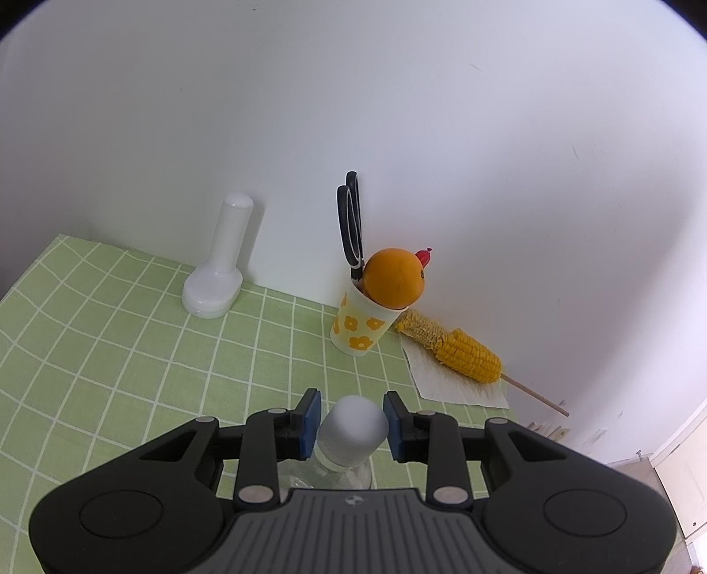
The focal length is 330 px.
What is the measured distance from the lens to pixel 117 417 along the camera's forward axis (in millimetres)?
198

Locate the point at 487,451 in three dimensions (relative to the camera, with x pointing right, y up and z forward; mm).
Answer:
(39, -38, 85)

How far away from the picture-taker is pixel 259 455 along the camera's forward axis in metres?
0.076

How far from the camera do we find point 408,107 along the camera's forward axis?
0.946 feet

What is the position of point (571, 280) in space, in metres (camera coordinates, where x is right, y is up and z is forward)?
(0.357, 0.068, 0.453)

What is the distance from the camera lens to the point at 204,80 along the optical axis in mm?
243

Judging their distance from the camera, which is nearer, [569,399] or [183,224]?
[183,224]

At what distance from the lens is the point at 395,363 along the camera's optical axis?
0.408 meters

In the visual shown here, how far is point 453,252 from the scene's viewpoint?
403mm

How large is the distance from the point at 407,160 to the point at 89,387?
0.373 metres

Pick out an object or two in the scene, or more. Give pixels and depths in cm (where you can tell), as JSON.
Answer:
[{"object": "clear bottle", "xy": [349, 459]}, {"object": "green-checked cloth", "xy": [133, 336], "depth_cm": 26.0}]

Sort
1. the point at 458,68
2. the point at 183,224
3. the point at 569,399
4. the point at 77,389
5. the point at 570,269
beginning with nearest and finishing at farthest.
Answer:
the point at 77,389
the point at 458,68
the point at 183,224
the point at 570,269
the point at 569,399

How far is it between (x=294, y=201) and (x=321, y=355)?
172mm

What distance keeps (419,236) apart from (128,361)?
13.37 inches

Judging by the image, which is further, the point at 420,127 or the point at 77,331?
the point at 420,127

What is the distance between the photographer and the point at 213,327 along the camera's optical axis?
31.7cm

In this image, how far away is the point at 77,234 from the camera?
314 millimetres

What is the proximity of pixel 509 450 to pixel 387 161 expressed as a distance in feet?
1.060
